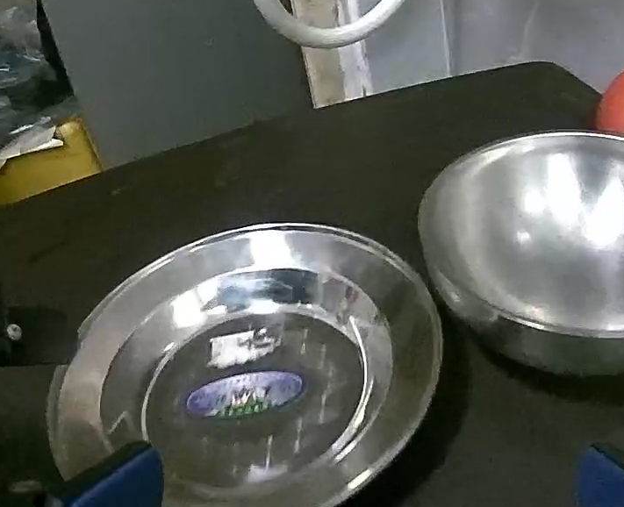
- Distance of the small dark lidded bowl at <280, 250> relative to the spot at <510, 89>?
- I can't spot any small dark lidded bowl.
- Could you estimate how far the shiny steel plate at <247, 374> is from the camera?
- Around 27.0 cm.
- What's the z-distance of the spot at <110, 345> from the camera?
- That's 27.6 cm.
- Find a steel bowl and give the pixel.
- <582, 253>
